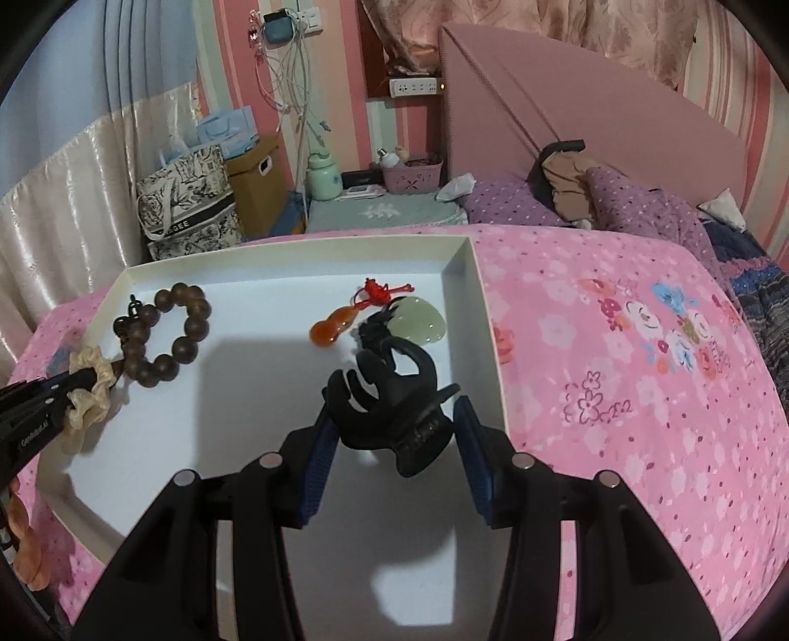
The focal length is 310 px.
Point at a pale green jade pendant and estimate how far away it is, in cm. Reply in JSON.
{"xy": [419, 321], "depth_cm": 17.8}
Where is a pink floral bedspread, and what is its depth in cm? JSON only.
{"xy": [617, 395], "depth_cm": 13.8}
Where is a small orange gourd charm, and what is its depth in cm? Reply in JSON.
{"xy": [336, 323], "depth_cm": 18.7}
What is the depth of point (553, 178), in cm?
75.3
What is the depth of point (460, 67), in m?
0.617
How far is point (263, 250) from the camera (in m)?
0.207
